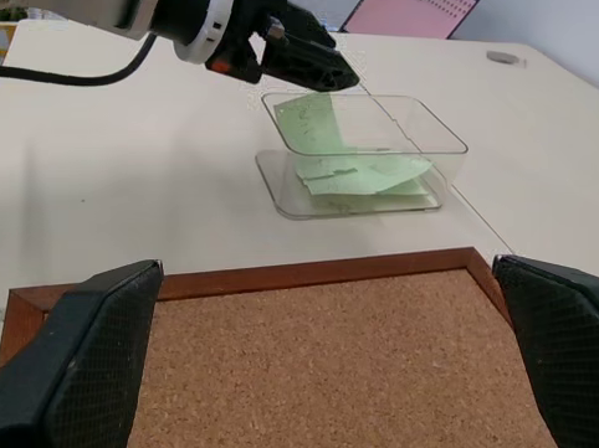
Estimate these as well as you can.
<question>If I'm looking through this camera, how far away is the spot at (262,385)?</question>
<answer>About 0.241 m.</answer>
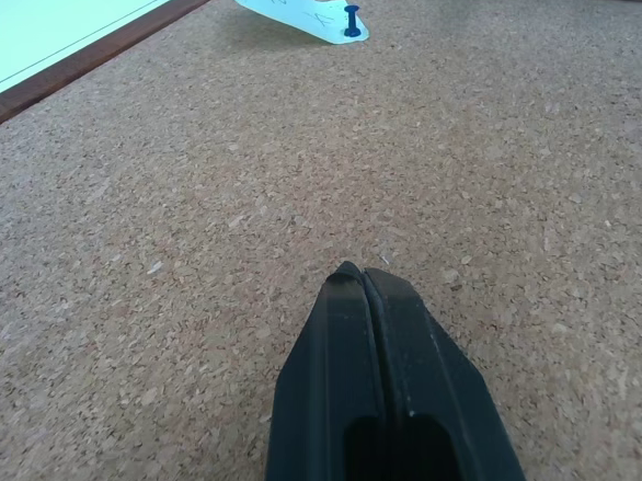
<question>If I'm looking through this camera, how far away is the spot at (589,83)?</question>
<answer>About 0.163 m.</answer>
